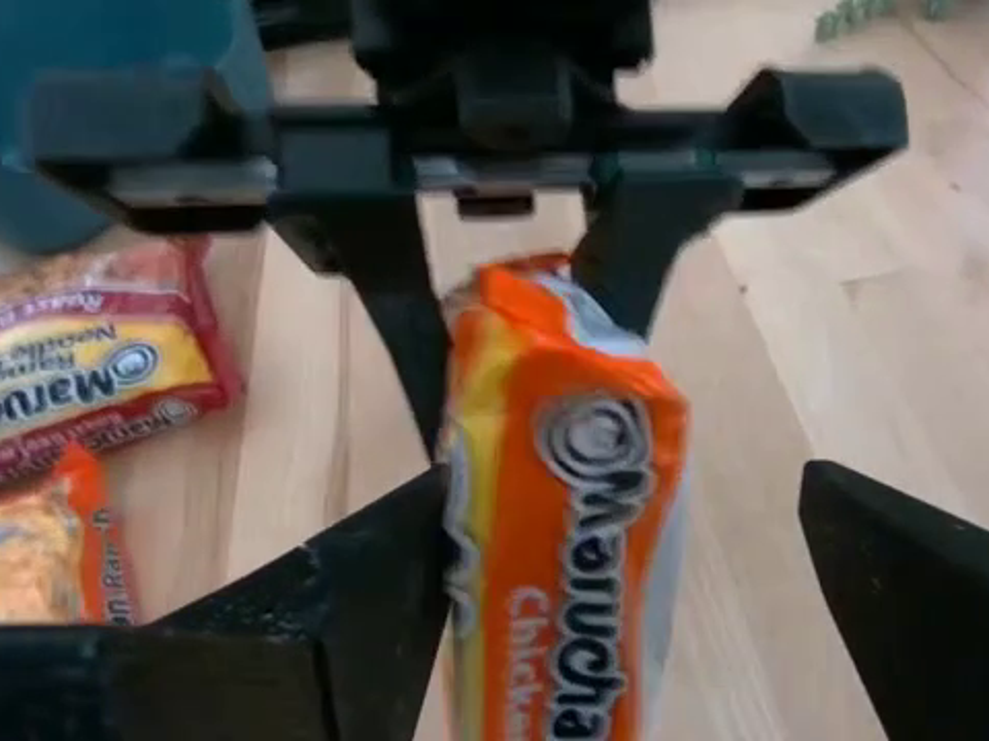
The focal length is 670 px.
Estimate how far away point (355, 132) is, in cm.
13.2
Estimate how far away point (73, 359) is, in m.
0.272
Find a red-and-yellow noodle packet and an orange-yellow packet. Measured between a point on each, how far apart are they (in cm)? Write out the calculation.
Red-and-yellow noodle packet: pixel (64, 350), depth ≈ 27.3 cm
Orange-yellow packet: pixel (565, 433), depth ≈ 8.4 cm
Difference in the image plane ≈ 20.8 cm
Depth difference = 27.3 − 8.4 = 18.9 cm
Total distance = √(difference in the image plane² + depth difference²) = √(20.8² + 18.9²) = 28.1 cm
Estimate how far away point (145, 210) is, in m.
0.150
